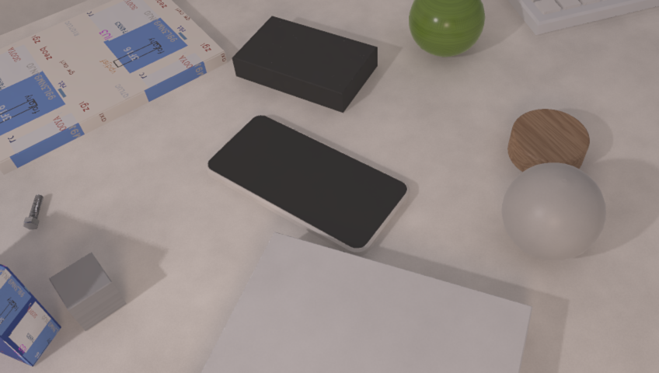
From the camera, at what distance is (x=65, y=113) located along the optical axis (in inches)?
19.59

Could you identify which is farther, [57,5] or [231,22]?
[57,5]

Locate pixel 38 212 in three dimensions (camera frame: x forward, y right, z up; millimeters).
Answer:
(446, -210, -19)

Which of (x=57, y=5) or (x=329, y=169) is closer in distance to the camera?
(x=329, y=169)

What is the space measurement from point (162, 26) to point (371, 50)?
19.6 cm

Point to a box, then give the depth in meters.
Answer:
[306,63], 0.504 meters

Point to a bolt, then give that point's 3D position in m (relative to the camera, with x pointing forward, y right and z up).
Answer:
(33, 214), at (0.442, -0.212, -0.020)

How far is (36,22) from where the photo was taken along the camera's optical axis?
599 mm

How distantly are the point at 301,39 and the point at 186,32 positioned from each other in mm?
111

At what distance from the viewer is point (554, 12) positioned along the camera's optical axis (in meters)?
0.54

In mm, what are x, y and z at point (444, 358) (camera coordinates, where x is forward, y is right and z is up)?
(338, 63, -94)

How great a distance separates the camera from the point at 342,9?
0.58 meters

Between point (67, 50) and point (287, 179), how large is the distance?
0.25m

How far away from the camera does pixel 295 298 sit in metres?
0.37

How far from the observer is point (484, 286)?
1.287ft

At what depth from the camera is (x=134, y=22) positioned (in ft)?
1.86

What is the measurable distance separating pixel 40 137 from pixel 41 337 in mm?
176

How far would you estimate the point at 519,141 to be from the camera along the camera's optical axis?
17.28 inches

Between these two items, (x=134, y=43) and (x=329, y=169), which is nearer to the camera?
(x=329, y=169)
